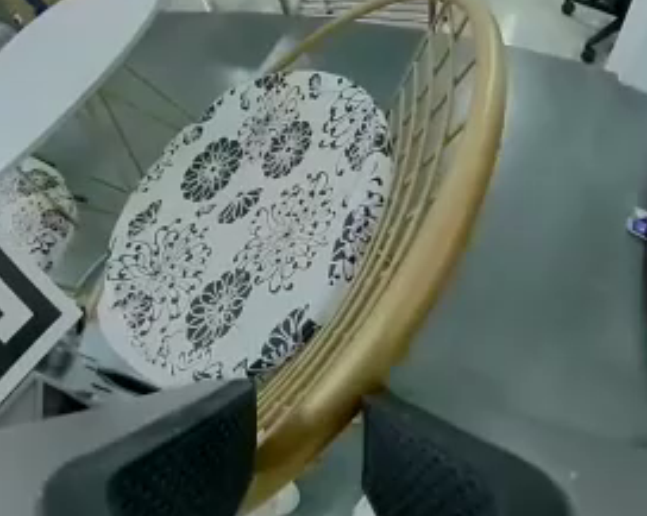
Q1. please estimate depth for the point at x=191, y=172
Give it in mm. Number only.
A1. 490

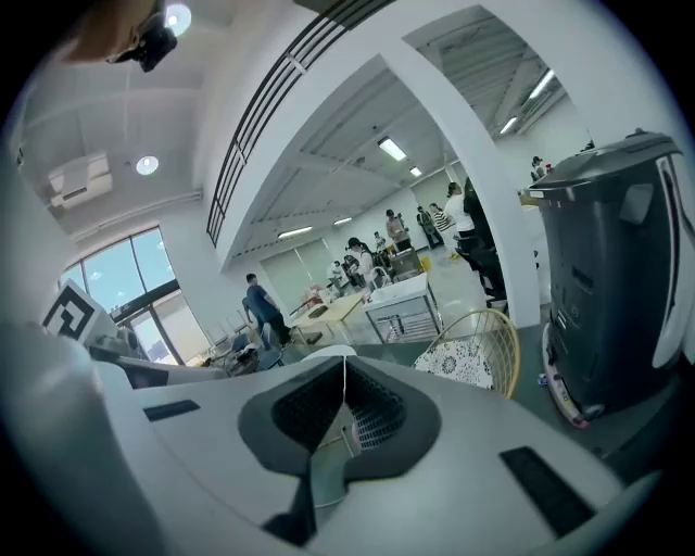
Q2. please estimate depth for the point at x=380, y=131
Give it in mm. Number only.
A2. 1945

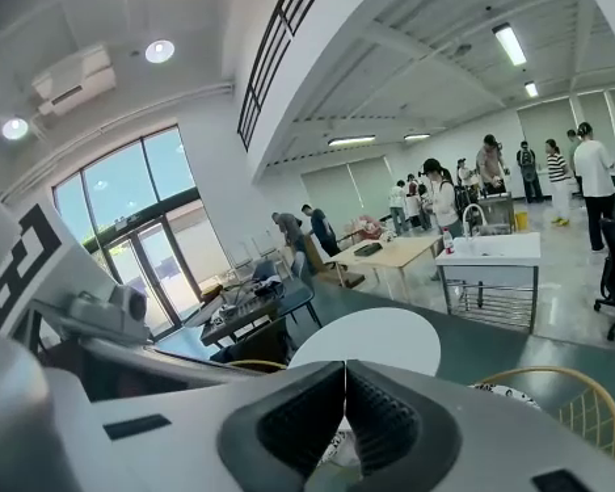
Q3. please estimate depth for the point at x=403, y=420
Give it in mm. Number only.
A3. 52

